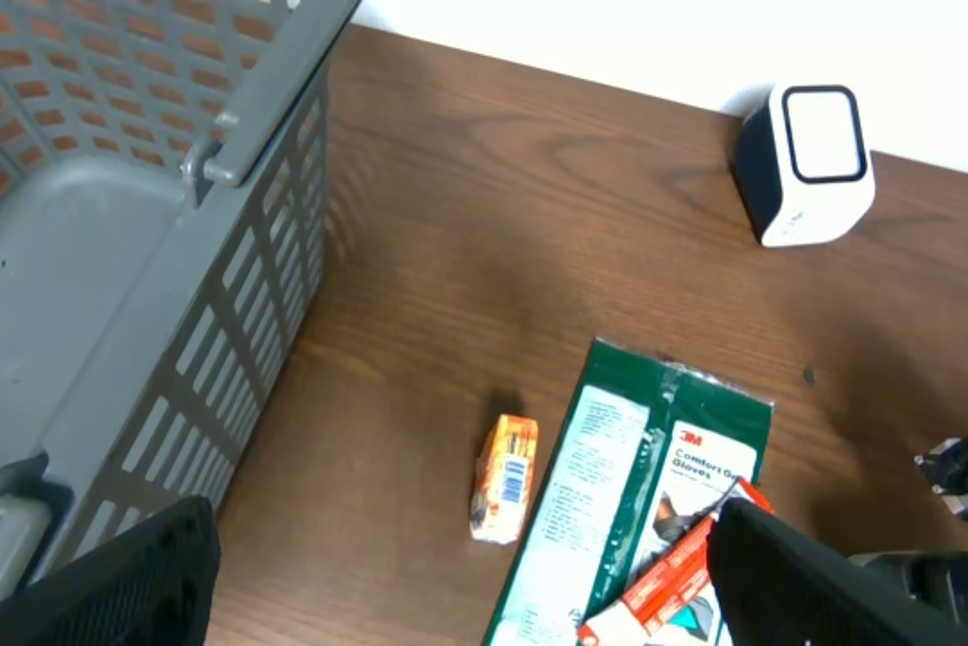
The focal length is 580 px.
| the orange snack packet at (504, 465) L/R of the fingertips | right |
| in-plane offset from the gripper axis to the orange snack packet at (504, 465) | right by 30 millimetres; down by 168 millimetres |
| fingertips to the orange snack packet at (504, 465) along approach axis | 217 millimetres |
